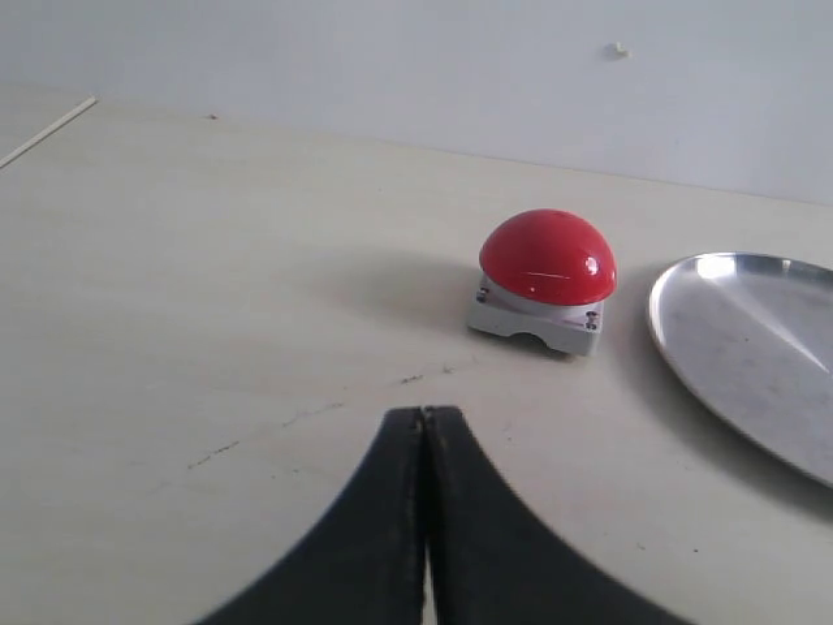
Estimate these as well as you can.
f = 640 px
Input: Tell me the distance between the camera and the red button seen at column 546, row 255.
Output: 0.410 m
Input: Width of the red button seen at column 546, row 255 please.
Output: 0.088 m
Input: please estimate depth for the plate seen at column 756, row 352
Output: 0.456 m
